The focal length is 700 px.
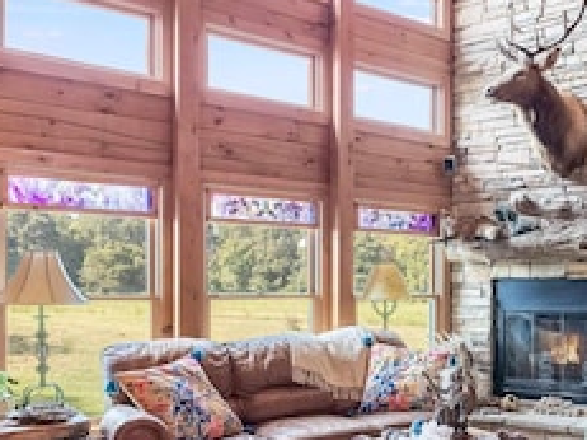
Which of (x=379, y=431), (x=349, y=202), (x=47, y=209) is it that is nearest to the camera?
(x=379, y=431)

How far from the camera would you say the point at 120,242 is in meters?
5.10

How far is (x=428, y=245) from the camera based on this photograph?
631 centimetres

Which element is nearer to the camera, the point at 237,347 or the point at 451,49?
the point at 237,347

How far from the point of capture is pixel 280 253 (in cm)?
567

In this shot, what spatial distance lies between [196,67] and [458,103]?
7.97 ft

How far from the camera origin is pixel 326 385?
4.64 metres

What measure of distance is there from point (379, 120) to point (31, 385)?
3365 millimetres

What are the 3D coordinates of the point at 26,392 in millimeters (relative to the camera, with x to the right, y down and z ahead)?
(-1524, 1048, 4430)

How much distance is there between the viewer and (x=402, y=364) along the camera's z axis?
15.4ft

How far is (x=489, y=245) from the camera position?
18.8 feet

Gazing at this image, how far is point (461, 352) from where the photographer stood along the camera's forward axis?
4.41 m

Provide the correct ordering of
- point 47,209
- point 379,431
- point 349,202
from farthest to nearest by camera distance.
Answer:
point 349,202
point 47,209
point 379,431

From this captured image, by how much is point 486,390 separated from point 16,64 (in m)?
4.15

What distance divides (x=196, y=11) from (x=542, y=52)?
2.46 meters

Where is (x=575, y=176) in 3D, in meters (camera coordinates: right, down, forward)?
(2.26, -0.35, 5.36)

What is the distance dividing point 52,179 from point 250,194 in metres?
1.35

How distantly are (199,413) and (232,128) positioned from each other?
2.35 m

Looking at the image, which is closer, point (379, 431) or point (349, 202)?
point (379, 431)

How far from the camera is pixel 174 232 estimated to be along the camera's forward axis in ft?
17.0

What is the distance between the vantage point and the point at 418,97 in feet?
21.3

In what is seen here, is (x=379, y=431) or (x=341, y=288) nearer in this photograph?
(x=379, y=431)

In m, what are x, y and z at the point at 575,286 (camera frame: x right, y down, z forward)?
(2.26, 0.52, 5.28)
